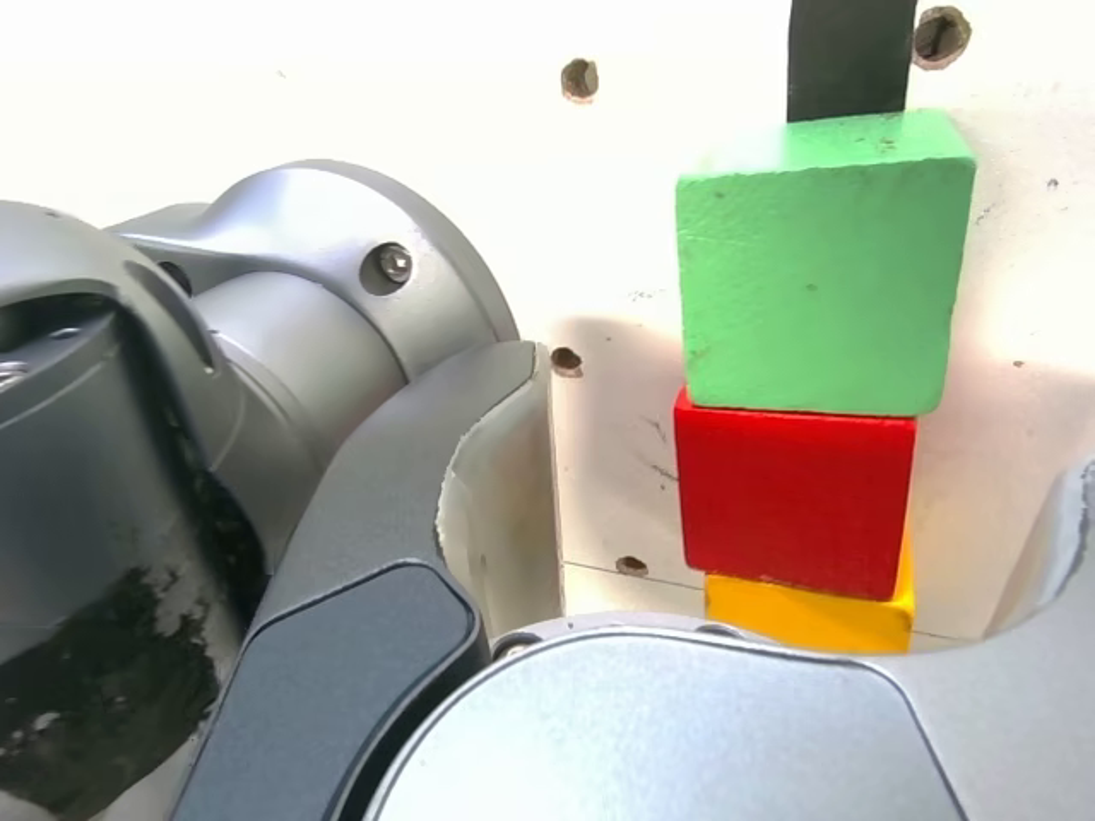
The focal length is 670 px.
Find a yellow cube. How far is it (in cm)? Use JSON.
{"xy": [804, 620], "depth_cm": 13.5}
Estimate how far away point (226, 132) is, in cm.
17.7
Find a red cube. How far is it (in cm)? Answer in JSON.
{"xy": [793, 496], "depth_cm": 12.1}
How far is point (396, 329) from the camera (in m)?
0.16
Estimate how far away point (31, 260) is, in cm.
9.3
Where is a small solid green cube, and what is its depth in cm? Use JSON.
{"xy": [823, 226], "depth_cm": 9.7}
